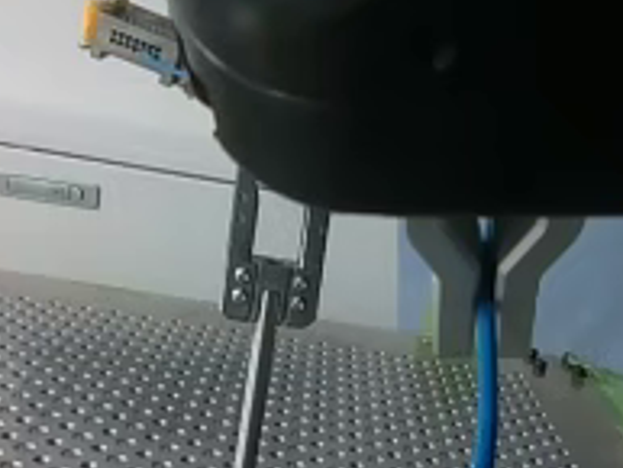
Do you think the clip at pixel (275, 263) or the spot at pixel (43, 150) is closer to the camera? The clip at pixel (275, 263)
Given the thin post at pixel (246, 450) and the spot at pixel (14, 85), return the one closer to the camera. The thin post at pixel (246, 450)
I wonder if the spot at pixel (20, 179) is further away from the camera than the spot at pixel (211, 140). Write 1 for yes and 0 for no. 0
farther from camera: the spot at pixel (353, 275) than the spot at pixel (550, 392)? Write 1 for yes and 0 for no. 1
